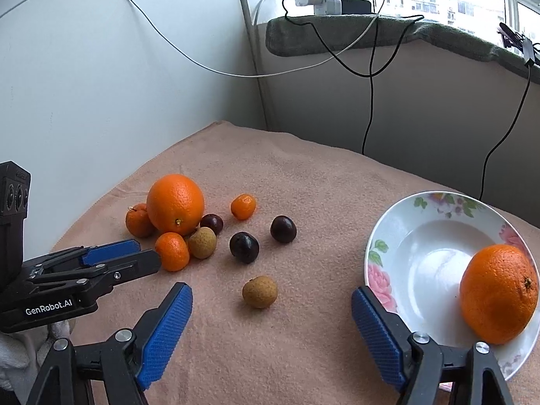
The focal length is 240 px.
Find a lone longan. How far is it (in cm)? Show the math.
Position in the image: (259, 291)
Edges: (255, 277), (265, 309)
Apparent span = √((265 − 255)² + (309 − 277)²) = 34 px
Physical span ≈ 2.6 cm
Distance from the camera = focal length × physical span ÷ apparent span = 240 × 2.6 ÷ 34 = 18.4 cm
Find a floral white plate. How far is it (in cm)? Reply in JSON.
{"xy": [428, 250], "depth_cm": 17.9}
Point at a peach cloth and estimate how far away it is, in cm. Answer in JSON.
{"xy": [307, 386], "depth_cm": 13.1}
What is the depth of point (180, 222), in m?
0.222
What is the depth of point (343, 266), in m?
0.195
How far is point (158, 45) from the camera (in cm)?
28.4
